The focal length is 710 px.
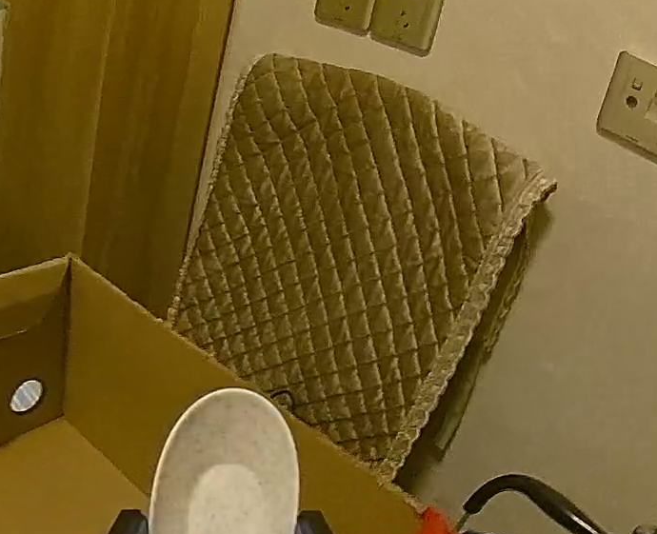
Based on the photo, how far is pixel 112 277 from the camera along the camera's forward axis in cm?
99.3

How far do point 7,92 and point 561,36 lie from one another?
0.598 meters

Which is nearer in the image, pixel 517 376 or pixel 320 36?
pixel 517 376

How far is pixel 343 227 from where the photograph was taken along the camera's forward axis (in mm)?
819

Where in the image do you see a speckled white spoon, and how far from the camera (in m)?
[222, 508], 0.150 m

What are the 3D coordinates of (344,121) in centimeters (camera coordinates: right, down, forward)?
(2.0, -16.8, 80.7)

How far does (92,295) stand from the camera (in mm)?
404

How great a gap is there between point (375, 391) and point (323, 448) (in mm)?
491

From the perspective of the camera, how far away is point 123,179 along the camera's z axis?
92.6cm

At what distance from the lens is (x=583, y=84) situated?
689mm

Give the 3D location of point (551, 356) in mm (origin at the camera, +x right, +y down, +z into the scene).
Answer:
(253, 95, 769)

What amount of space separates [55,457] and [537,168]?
20.63 inches

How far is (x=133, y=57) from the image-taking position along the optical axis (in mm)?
846

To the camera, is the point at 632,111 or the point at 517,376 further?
the point at 517,376

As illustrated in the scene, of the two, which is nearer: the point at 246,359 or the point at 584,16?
the point at 584,16

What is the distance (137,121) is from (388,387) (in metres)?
0.468

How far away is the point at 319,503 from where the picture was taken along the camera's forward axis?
1.071 ft

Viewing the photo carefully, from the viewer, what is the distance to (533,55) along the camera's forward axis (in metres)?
0.715
